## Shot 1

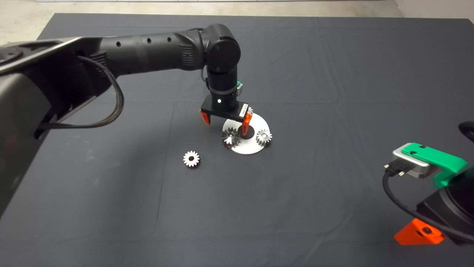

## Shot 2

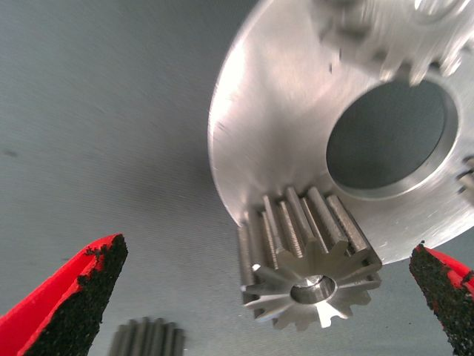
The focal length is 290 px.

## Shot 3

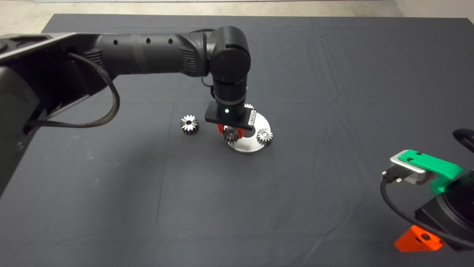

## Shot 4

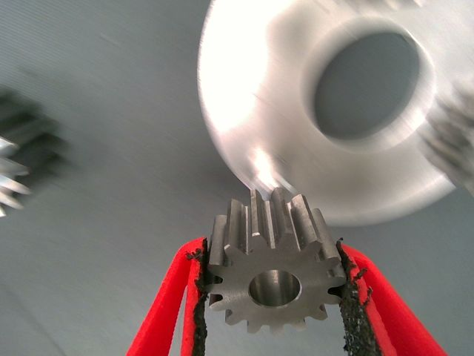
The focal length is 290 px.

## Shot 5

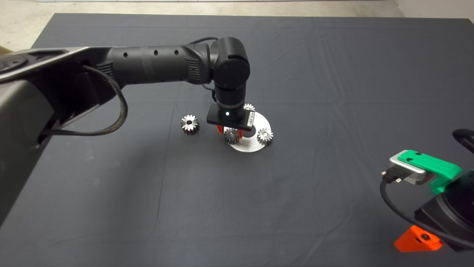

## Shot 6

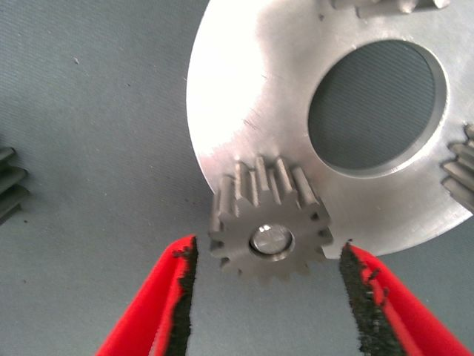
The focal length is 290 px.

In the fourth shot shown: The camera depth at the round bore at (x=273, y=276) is 9 cm.
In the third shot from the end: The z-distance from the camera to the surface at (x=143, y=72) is 13 cm.
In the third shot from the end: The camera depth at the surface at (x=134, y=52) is 12 cm.
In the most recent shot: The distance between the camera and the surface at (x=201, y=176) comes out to 13 cm.
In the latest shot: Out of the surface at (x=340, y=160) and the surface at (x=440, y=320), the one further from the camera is the surface at (x=440, y=320).
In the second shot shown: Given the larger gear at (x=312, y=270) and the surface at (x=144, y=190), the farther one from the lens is the surface at (x=144, y=190).
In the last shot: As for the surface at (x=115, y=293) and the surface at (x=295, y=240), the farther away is the surface at (x=115, y=293).
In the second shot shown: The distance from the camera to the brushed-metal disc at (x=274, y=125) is 10 cm.
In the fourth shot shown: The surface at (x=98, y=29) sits 12 cm from the camera.
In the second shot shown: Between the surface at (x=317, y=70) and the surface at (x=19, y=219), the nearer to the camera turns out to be the surface at (x=317, y=70).
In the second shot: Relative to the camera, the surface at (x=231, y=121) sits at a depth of 10 cm.
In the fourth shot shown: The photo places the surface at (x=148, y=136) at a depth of 14 cm.
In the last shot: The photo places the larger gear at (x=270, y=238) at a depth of 10 cm.
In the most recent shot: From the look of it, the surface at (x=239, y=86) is 10 cm from the camera.
